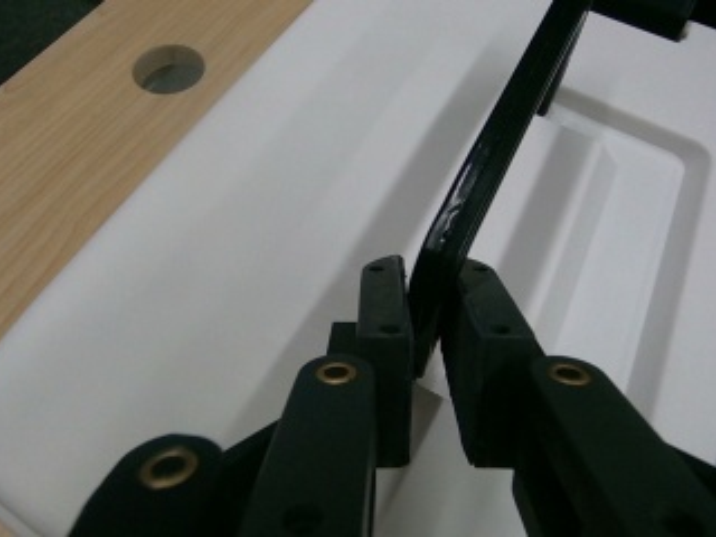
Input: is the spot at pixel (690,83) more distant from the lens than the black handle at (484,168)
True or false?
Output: True
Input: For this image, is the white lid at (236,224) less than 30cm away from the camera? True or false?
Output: True
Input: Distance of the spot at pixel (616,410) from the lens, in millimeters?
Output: Somewhere near 63mm.
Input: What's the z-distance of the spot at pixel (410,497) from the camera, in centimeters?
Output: I'd estimate 9.6cm.
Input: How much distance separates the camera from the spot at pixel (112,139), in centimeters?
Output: Close to 32.1cm.
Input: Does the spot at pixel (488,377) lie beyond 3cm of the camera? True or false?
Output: True
